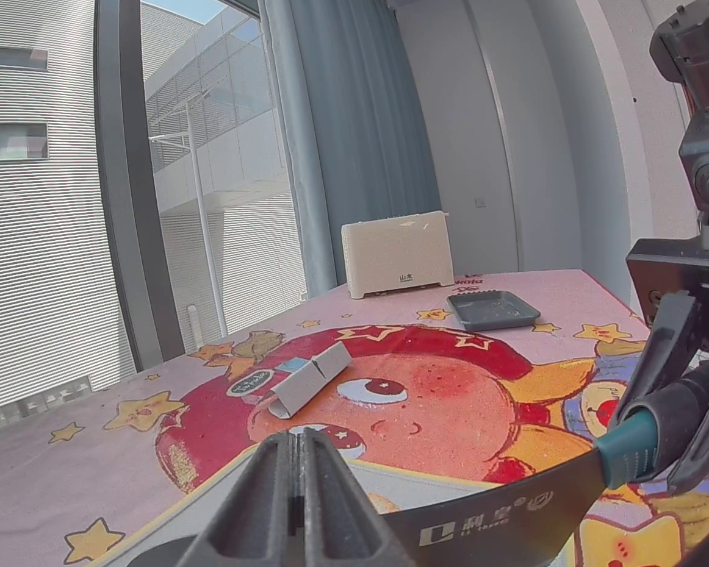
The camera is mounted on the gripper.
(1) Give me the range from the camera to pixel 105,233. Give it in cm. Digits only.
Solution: 62.6
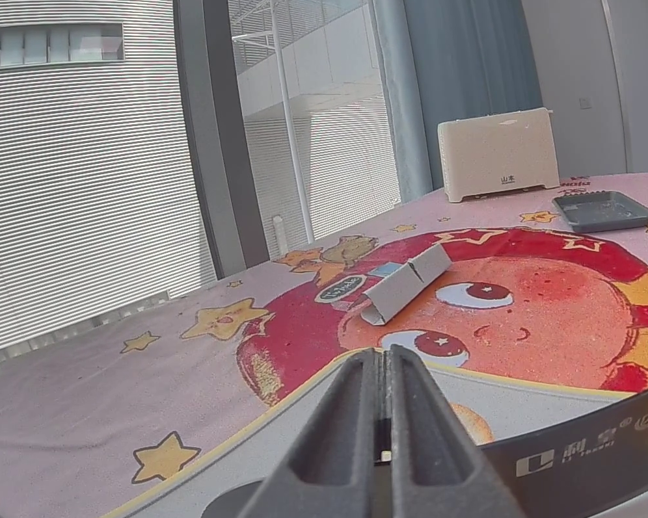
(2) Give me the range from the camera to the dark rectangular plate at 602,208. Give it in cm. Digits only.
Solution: 36.5
